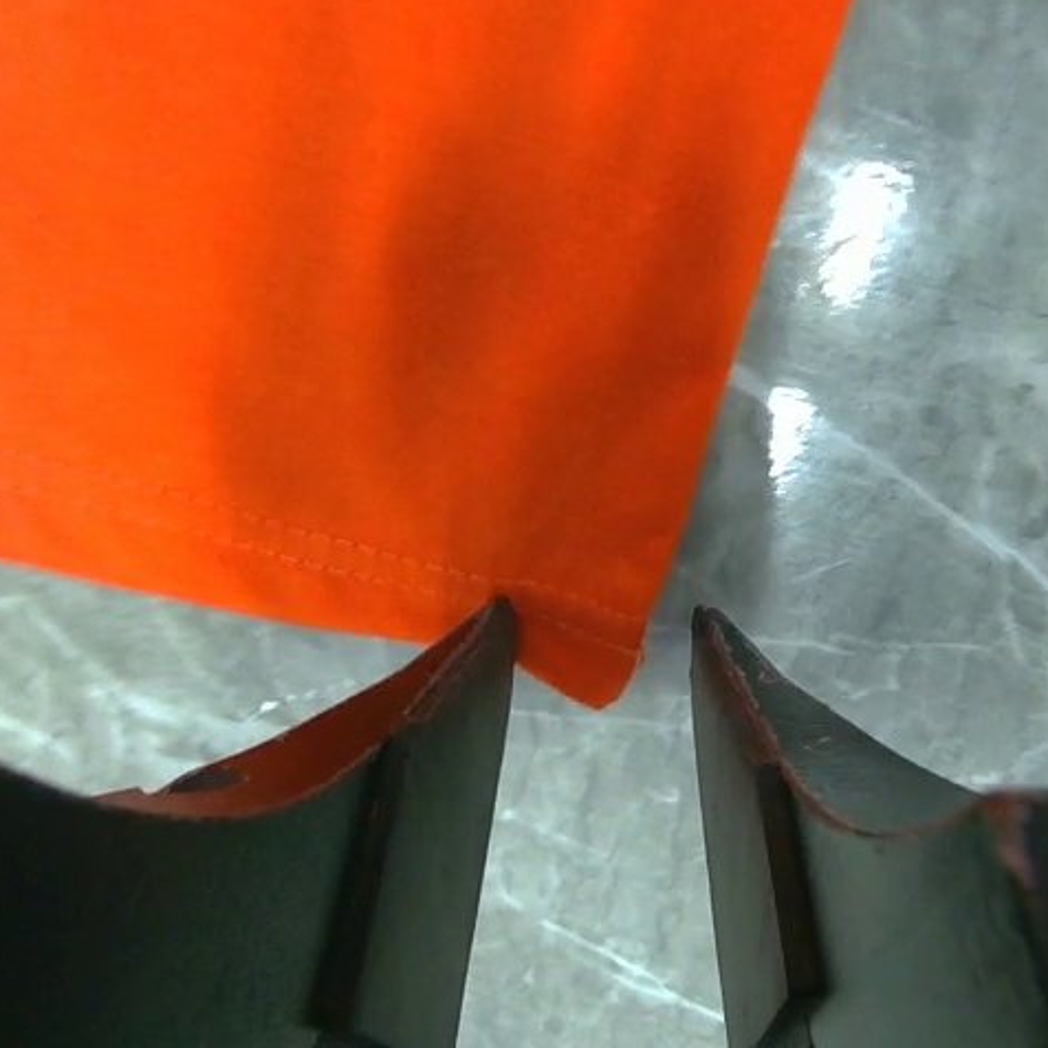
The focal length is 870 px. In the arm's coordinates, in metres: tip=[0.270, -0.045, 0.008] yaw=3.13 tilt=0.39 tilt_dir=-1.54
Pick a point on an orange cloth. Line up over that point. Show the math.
Orange cloth: at (340, 300)
Going straight down, the gripper lands at: (599, 620)
Gap right in the picture ≈ -0.037 m
Gap up in the picture ≈ 0.057 m
Picture right, in the arm's axes = (cos(yaw), sin(yaw)) = (cos(3.13), sin(3.13)) = (-1.000, 0.012)
Picture up, in the arm's axes = (-sin(yaw), cos(yaw)) = (-0.012, -1.000)
Move = gap right · picture right + gap up · picture up = -0.037 · (-1.000, 0.012) + 0.057 · (-0.012, -1.000) = (0.036, -0.057) m
Goal = tip + move = (0.270, -0.045) + (0.036, -0.057) = (0.306, -0.102) m
Length of the move = √(0.036² + (-0.057)²) = 0.067 m
Lined up already (within 0.02 m)? 0.067 ≥ 0.02, so no
